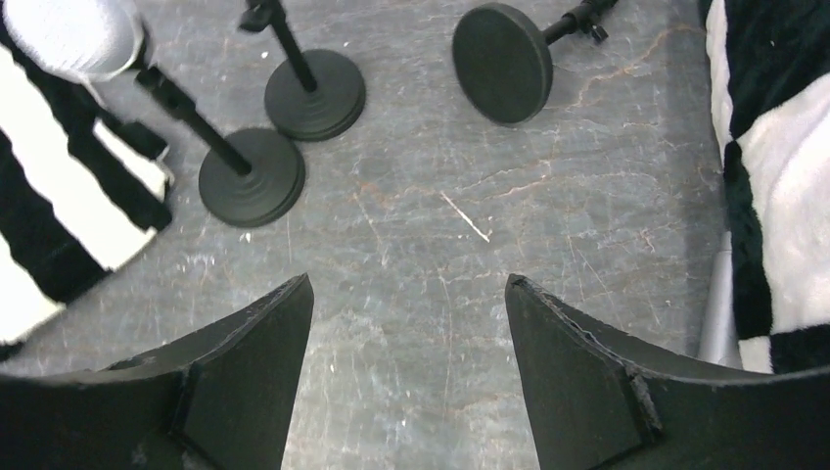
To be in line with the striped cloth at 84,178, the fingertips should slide 328mm to the left.
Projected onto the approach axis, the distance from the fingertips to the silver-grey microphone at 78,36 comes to 106mm.
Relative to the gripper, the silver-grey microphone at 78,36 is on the left.
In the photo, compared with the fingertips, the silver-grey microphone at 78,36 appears higher.
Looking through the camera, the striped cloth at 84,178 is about 420mm away.
